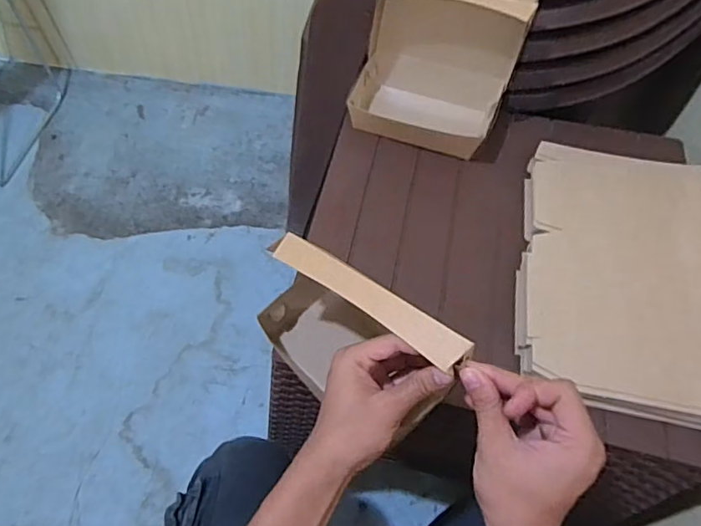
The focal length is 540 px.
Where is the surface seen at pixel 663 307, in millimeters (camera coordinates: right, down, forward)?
(323, 48, 610)

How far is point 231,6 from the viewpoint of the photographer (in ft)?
4.813

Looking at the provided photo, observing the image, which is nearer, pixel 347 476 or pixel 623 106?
pixel 347 476

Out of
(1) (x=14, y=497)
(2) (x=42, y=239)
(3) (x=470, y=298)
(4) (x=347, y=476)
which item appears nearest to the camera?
(4) (x=347, y=476)

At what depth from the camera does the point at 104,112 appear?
1598mm

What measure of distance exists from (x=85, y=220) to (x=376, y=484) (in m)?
0.977

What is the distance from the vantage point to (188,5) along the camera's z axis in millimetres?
1453

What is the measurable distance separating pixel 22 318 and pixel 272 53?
3.262 ft

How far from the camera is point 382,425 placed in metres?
0.416

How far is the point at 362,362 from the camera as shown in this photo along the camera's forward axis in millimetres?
430

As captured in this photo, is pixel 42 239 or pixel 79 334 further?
pixel 42 239

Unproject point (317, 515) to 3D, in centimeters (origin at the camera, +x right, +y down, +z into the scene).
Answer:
(-2.7, 19.2, 39.9)

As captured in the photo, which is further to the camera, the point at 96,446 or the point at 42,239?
the point at 42,239

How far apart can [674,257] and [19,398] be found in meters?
1.201

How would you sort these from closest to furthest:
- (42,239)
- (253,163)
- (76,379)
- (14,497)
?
(14,497), (76,379), (42,239), (253,163)

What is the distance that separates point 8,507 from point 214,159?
0.996 meters

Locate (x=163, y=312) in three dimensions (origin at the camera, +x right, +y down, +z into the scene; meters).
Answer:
(-0.450, 0.118, 1.223)

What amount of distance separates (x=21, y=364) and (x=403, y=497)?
2.846 ft

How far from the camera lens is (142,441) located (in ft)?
3.492

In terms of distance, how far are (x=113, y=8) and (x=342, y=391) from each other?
1540 mm

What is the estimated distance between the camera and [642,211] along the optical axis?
69.3cm

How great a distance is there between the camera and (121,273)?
1271 millimetres

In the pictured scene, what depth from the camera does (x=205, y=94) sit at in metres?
1.657
